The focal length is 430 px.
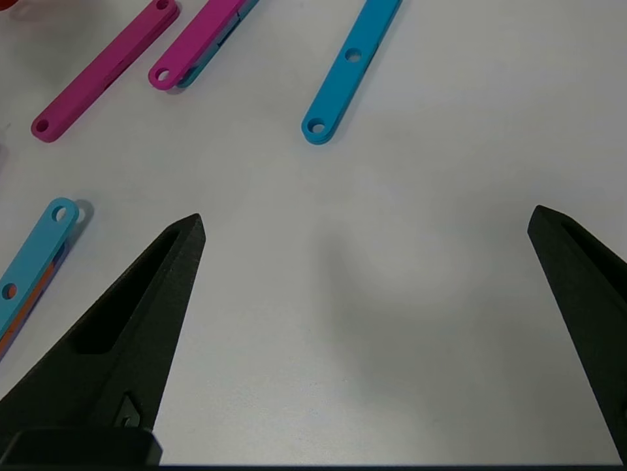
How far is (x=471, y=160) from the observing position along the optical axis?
0.734 ft

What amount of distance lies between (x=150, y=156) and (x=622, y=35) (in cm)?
28.0

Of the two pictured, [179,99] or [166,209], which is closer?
[166,209]

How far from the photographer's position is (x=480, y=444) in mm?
183

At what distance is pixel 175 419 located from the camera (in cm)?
21.3

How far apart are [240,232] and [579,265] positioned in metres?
0.176

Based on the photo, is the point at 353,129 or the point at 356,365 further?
the point at 353,129

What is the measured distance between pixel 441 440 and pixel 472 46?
21.3 cm

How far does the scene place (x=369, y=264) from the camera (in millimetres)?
218

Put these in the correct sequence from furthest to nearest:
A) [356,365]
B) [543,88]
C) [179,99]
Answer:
[179,99] → [543,88] → [356,365]

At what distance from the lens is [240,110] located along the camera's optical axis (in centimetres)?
26.1

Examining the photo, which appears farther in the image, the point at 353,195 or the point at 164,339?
the point at 353,195

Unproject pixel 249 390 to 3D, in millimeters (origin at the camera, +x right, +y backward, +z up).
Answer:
(-32, -210, -76)

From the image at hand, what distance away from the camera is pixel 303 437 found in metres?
0.198

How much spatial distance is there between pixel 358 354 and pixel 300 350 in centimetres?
2.9

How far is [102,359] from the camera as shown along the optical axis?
7.6 cm

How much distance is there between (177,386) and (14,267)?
118mm

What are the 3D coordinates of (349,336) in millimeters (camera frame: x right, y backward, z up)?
(18, -209, -50)

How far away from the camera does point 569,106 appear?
22.2 centimetres

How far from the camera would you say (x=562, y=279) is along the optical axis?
0.100 m

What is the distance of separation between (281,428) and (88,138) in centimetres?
21.4

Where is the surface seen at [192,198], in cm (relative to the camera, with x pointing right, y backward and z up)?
(-6.9, -25.0, 2.1)

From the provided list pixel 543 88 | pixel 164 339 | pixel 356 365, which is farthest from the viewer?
pixel 543 88
